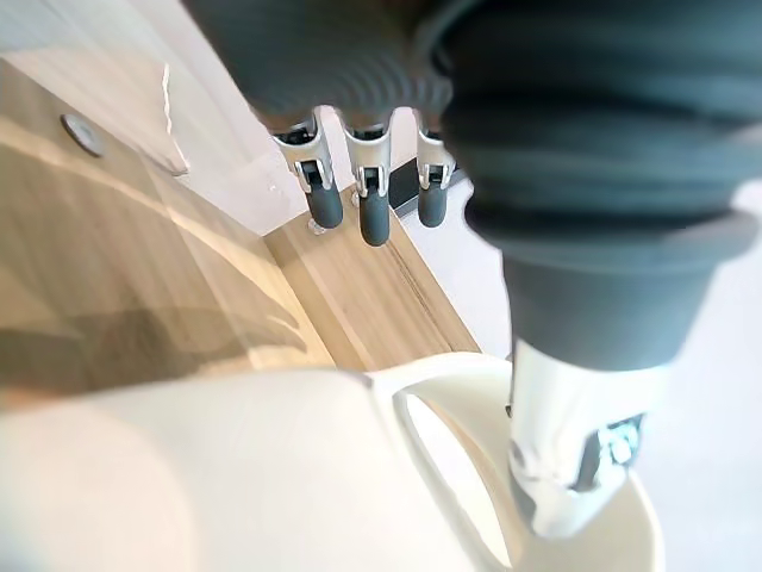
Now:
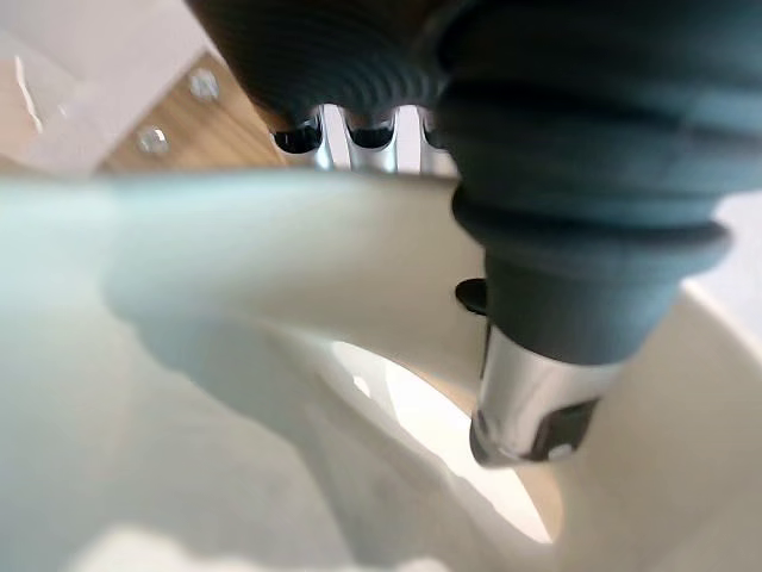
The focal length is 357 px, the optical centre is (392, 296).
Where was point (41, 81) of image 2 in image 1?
[269, 178]
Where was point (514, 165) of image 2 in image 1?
on the gripper
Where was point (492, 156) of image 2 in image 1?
on the gripper
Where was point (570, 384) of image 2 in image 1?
on the gripper
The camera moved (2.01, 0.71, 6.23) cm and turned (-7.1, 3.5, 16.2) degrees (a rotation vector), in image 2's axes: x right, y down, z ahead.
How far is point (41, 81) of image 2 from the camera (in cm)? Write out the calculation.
Same point in image 1: (269, 178)
Lens distortion: small
Without the rotation = (269, 178) rotated by (7.1, -3.5, -16.2) degrees = (201, 169)
Disparity in x = 201 − 41 = 160 px
Pixels from centre = 201 − 392 = -191 px
Depth = (focal length × move right − pixels from centre × move ahead) ÷ disparity = (357 × 2.01 − (-191) × 6.23) ÷ 160 = (717.57 − (-1189.93)) ÷ 160 = 1907.5 ÷ 160 = 11.9 cm
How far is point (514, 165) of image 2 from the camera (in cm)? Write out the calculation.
Same point in image 1: it moves with the camera, so can't triangulate
Estimated depth ≈ 4.7 cm
